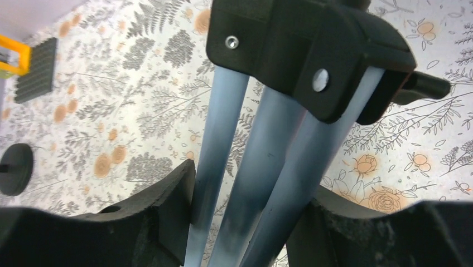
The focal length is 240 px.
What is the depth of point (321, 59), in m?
0.067
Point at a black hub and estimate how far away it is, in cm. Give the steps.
Position in the image: (17, 161)
Endpoints: (16, 143), (16, 195)
Size in pixels = 195 - 143 = 52 px
Actual size ≈ 10.8 cm
Distance from the camera = focal length × actual size / size in pixels = 240 × 10.8 / 52 = 49.8 cm
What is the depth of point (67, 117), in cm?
46.8
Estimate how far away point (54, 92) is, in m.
0.504
